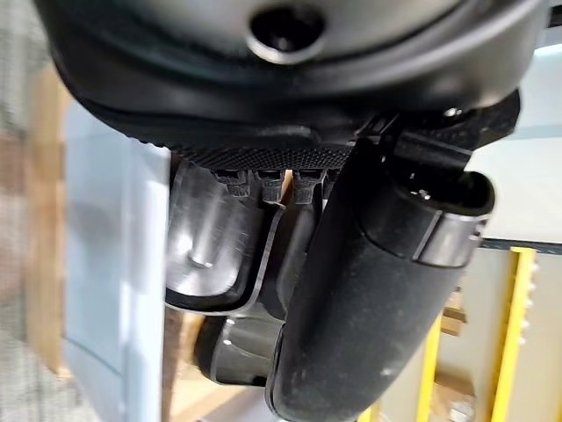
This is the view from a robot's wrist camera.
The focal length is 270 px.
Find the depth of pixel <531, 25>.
4cm
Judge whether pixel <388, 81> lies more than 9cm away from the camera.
no
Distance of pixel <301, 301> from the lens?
8cm
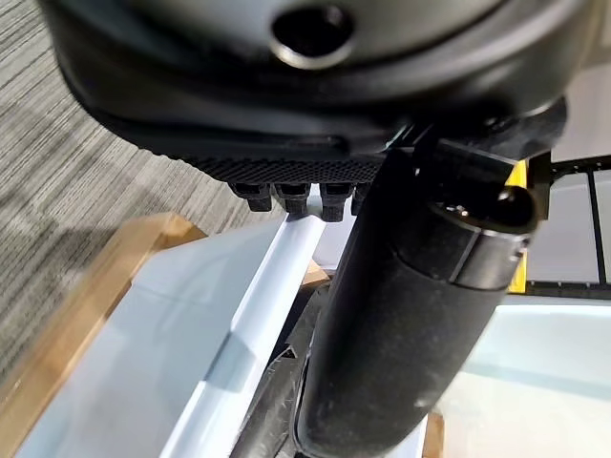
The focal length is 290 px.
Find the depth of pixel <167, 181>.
58cm
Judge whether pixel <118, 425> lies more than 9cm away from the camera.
yes
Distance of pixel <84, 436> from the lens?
21cm
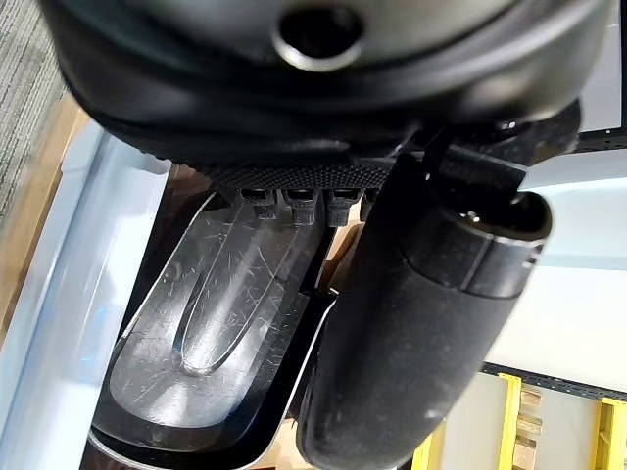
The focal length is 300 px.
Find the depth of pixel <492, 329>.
7cm
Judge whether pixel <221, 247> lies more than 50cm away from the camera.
no
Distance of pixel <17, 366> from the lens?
13cm
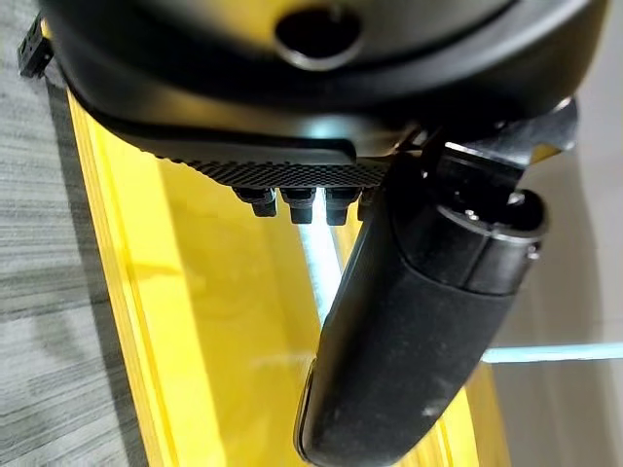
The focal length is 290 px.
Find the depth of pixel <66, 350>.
47cm
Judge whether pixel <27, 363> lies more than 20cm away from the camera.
yes
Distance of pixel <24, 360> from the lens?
42cm
